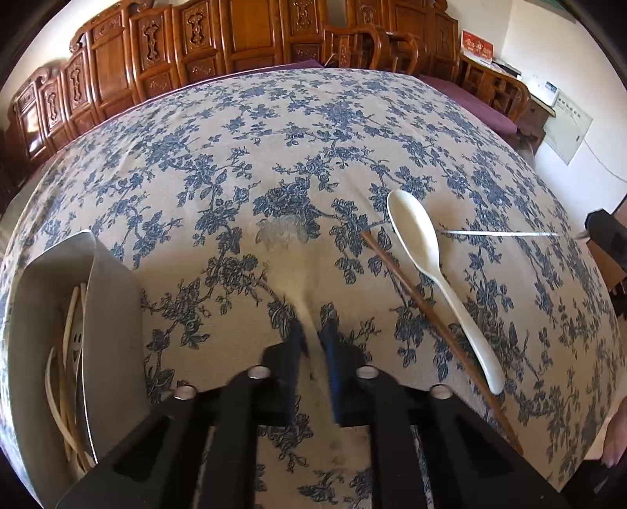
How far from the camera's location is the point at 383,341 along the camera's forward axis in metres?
0.128

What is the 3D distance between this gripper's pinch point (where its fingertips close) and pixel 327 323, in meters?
0.009

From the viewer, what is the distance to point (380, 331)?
131mm

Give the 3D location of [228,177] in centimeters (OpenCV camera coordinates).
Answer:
(-7.6, -8.0, 19.7)

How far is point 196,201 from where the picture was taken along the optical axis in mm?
181

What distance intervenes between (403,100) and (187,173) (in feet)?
1.196

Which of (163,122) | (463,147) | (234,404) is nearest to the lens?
(234,404)

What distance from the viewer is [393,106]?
0.988ft

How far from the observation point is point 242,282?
5.68 inches

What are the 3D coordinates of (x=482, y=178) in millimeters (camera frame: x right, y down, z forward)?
(198, -103, 218)

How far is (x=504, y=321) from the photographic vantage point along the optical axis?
0.132m

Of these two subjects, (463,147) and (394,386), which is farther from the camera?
(463,147)

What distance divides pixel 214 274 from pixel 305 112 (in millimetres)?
246

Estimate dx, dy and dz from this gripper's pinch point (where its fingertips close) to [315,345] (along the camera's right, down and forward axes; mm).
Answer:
(1, 8, -4)

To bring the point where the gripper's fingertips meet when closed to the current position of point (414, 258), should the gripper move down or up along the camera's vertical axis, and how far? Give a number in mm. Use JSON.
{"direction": "up", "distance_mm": 40}

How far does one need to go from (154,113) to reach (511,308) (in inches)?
22.97

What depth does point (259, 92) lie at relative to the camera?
321mm

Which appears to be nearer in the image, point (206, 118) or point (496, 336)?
point (496, 336)

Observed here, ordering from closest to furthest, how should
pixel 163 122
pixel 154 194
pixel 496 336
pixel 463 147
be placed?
pixel 496 336 → pixel 154 194 → pixel 463 147 → pixel 163 122

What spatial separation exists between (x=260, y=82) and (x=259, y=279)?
1.377 ft

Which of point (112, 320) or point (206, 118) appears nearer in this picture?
point (112, 320)

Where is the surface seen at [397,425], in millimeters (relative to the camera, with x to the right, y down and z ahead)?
(23, 43, 52)

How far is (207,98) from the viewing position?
12.58 inches

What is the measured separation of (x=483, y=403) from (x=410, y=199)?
149mm

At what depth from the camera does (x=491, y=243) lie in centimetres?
16.8

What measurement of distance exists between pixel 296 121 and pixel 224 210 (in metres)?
0.159

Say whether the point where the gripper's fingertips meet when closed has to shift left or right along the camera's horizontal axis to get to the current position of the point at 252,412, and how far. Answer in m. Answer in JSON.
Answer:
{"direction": "left", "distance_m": 0.018}
